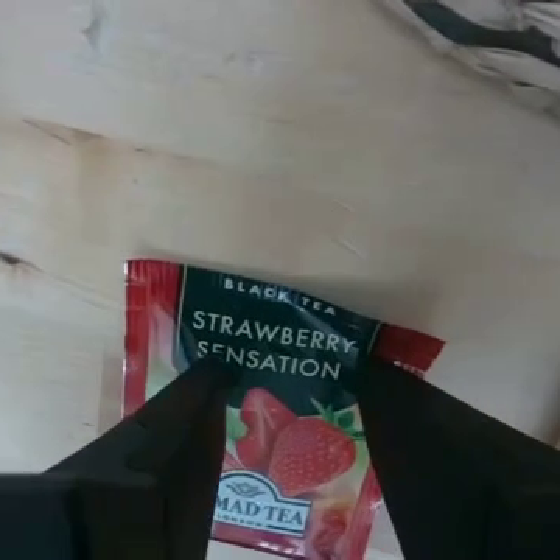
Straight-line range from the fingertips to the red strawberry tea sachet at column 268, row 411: 1.1 centimetres.
